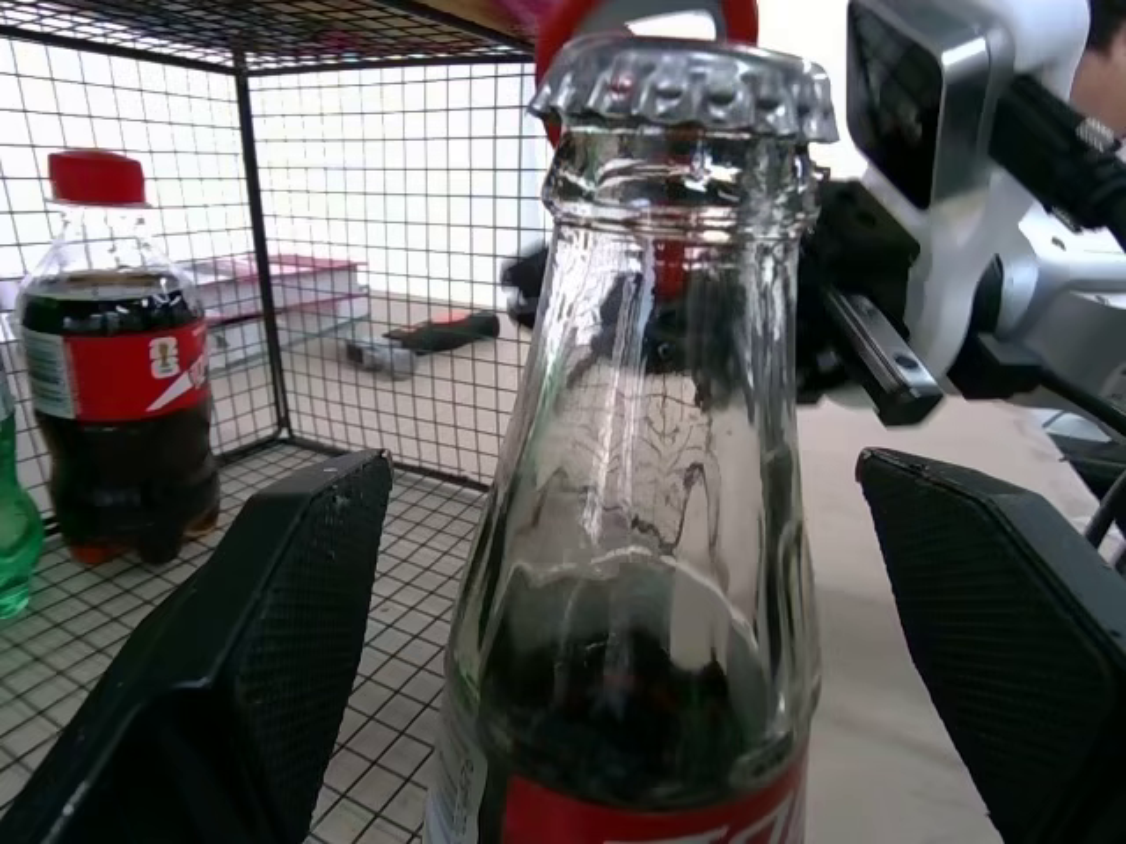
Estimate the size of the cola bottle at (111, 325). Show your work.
Physical size ~ 15.6 cm
Endpoints: (96, 152), (131, 548)
Size in the image = sqrt((131 - 96)**2 + (548 - 152)**2) = 398 px
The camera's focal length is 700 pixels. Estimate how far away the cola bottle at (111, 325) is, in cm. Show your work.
Distance from the camera = focal length * physical size / size in the image = 700 * 15.6 / 398 = 27.4 cm
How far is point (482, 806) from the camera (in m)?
0.08
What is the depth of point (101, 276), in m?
0.26
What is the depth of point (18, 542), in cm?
25.7
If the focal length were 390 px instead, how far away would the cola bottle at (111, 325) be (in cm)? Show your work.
Distance from the camera = focal length * physical size / size in the image = 390 * 15.6 / 398 = 15.3 cm
